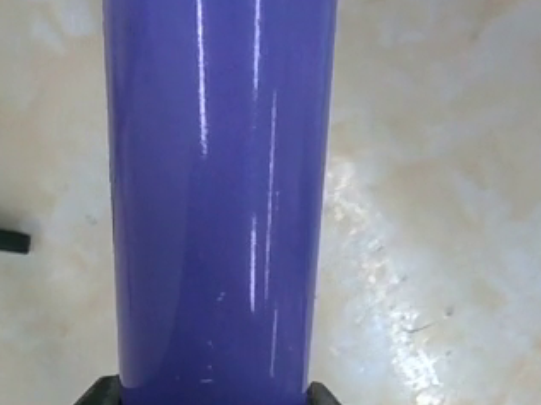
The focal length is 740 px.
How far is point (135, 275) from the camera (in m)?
0.11
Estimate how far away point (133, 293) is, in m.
0.11
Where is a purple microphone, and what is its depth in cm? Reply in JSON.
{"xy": [221, 204], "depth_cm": 10.1}
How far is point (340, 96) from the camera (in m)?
0.27
